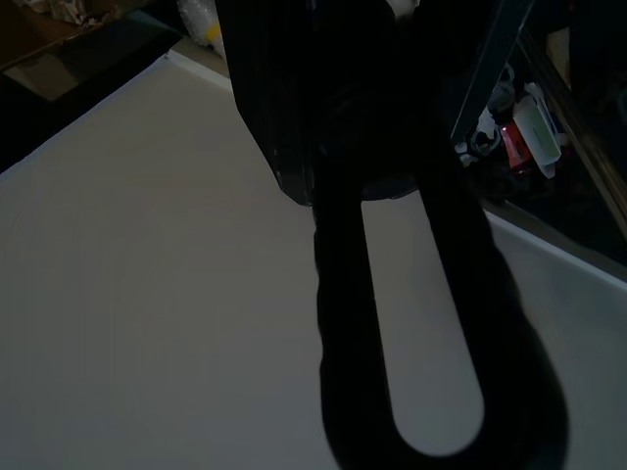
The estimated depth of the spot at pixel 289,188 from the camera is 8.4 centimeters.
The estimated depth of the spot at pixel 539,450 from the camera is 4.9 centimeters.
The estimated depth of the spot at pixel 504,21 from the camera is 6.1 centimeters.
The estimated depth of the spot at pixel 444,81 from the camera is 6.7 centimeters.
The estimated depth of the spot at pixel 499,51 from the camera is 6.6 centimeters.
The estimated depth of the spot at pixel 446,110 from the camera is 7.1 centimeters.
